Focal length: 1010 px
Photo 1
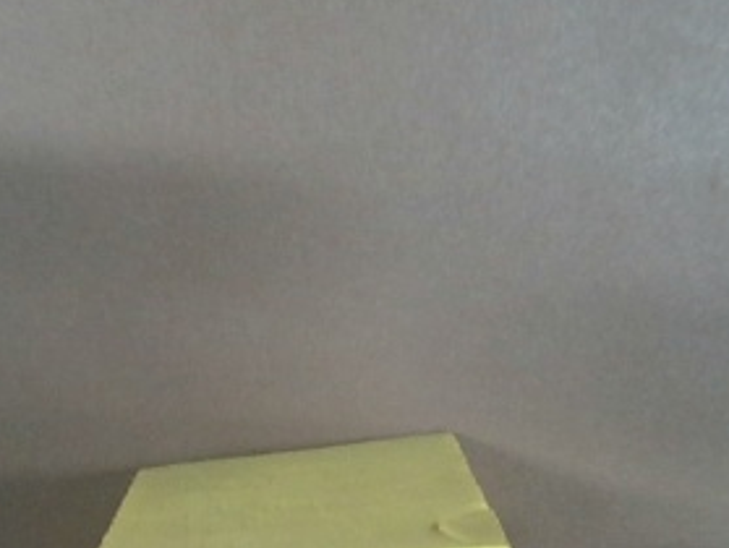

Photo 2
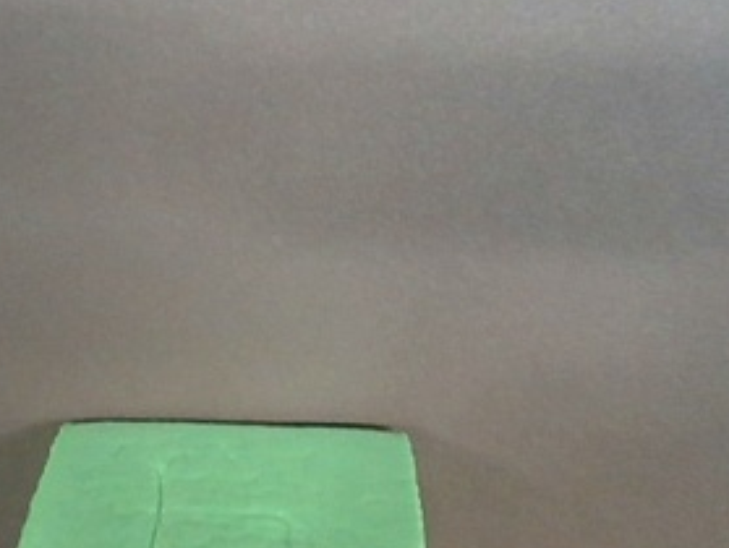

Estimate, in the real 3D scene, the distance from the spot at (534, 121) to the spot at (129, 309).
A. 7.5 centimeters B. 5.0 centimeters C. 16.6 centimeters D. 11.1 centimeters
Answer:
A
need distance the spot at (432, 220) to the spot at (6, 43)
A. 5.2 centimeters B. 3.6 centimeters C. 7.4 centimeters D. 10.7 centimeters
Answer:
C
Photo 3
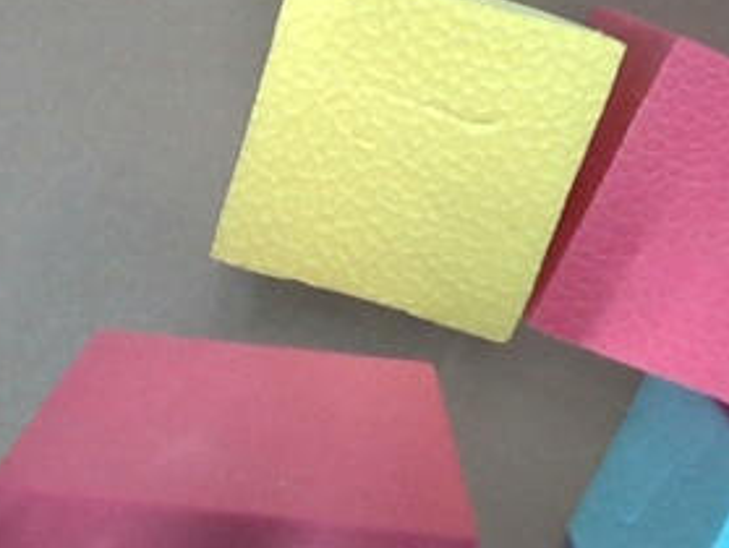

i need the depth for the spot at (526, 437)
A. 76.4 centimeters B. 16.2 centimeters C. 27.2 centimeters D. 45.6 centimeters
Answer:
C
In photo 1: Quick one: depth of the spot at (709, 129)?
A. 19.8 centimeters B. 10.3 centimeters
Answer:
A
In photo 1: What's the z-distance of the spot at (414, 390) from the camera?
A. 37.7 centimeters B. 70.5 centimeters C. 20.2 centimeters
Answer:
C
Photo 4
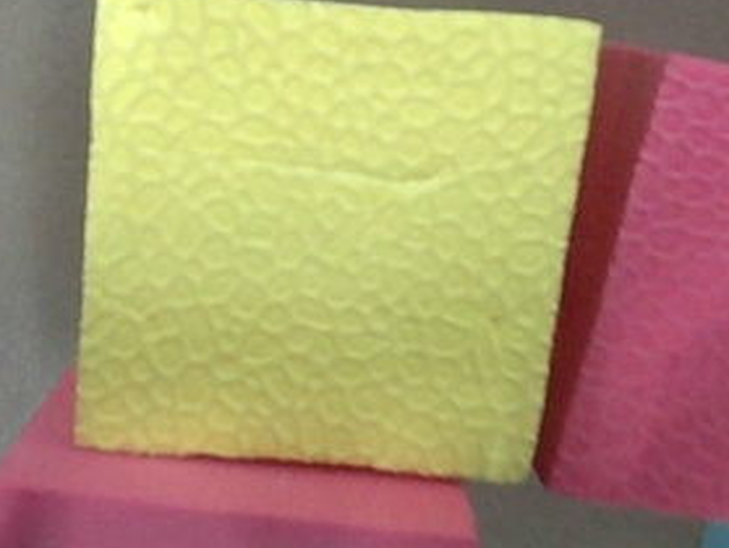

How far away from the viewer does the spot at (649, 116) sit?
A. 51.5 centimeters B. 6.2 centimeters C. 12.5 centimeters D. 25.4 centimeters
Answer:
C
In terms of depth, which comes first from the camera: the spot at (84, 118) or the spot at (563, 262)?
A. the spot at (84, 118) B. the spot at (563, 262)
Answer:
B
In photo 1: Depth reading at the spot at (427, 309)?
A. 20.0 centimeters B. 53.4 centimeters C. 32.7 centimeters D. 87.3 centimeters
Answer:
A
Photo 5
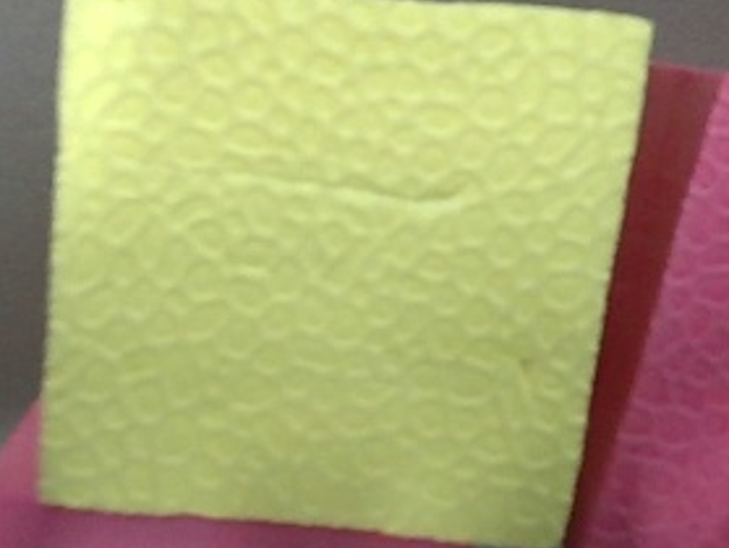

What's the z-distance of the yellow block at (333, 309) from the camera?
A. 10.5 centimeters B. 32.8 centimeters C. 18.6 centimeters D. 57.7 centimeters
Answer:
A
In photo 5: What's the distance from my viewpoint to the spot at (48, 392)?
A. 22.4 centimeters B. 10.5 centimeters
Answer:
B
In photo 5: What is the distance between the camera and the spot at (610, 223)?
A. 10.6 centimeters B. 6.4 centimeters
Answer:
A
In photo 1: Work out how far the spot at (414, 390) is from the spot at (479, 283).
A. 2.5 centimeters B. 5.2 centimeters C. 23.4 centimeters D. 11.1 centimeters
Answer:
A
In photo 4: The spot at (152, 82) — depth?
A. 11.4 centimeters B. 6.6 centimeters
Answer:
A
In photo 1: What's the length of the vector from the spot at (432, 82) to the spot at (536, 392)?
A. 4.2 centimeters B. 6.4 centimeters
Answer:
B
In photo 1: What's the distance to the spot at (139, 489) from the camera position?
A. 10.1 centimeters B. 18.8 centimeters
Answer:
B
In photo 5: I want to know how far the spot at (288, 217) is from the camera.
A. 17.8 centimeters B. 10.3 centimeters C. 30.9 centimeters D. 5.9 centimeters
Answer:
B
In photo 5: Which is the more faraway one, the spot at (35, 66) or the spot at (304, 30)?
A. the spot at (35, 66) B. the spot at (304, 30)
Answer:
A
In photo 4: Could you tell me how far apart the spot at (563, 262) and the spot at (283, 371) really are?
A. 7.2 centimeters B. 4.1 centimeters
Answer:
B
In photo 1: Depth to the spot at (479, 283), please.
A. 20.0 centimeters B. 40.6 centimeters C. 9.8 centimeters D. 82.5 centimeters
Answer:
A
